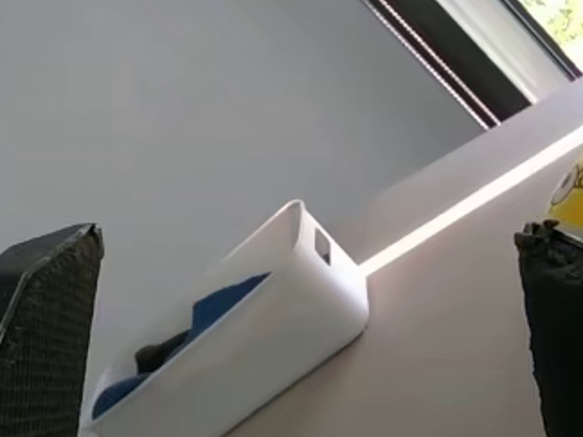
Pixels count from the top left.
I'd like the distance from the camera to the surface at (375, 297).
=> 53.0 cm.
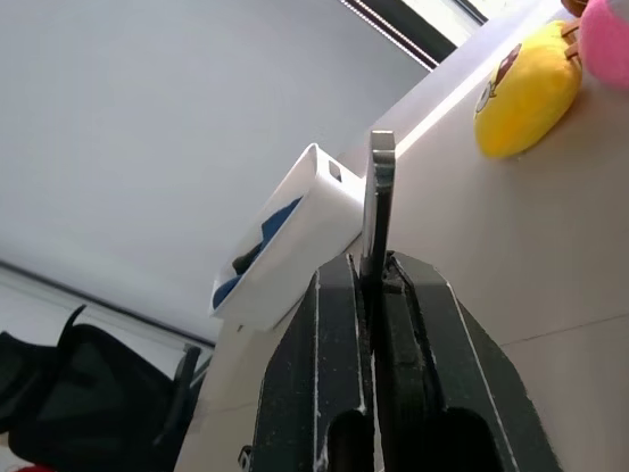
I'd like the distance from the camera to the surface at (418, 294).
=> 7.3 cm.
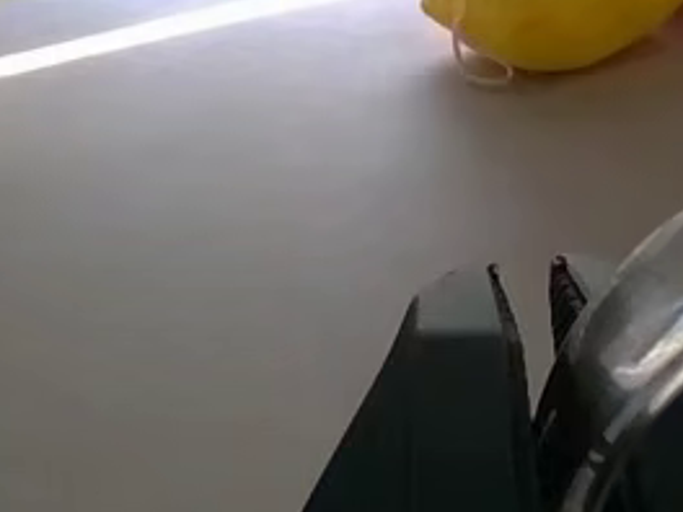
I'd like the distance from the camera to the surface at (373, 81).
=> 34.9 cm.
